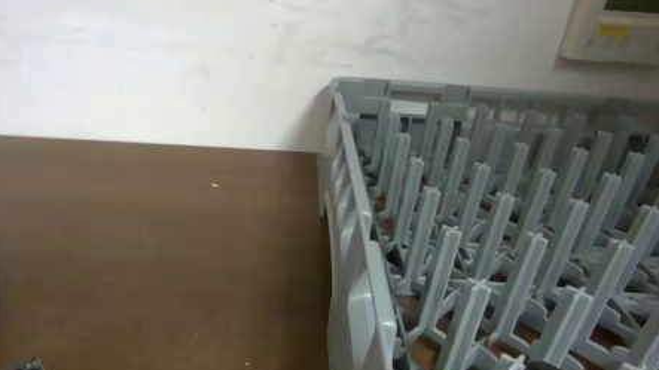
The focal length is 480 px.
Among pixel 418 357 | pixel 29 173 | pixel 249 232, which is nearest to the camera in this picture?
pixel 418 357

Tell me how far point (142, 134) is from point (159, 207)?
16.8 centimetres

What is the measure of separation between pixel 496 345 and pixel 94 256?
32.1cm

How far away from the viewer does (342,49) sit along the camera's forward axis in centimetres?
57.1

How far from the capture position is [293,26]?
553mm

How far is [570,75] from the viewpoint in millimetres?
610

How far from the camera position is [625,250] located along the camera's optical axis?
309 millimetres

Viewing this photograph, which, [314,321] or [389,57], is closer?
[314,321]

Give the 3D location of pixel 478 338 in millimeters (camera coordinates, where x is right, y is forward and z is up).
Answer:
(105, 353, -110)

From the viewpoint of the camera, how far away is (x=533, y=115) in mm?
576

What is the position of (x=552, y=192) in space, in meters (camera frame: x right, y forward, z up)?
(0.224, 0.514, -0.008)

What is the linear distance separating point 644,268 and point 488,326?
0.19 meters

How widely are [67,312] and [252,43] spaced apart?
359 millimetres

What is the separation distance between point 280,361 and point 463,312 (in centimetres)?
12.4

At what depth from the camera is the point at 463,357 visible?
0.922 feet

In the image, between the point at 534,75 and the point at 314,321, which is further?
the point at 534,75

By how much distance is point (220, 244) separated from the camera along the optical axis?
424 millimetres

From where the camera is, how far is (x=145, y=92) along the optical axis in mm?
572

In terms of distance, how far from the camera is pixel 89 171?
0.52 meters

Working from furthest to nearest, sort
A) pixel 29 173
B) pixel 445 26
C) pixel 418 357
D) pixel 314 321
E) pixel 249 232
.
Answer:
pixel 445 26
pixel 29 173
pixel 249 232
pixel 314 321
pixel 418 357

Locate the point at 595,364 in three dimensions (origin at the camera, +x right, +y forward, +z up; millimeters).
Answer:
(180, 341, -123)

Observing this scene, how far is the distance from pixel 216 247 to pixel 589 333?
292 millimetres
